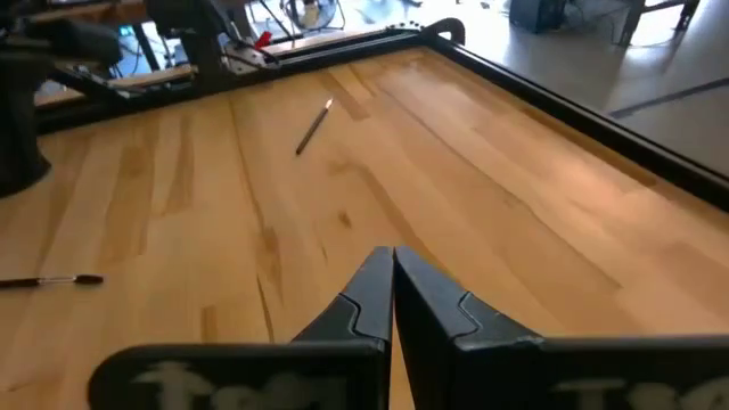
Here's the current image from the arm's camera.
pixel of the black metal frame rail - 535,97
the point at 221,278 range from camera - 12 inches
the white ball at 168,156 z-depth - not in frame
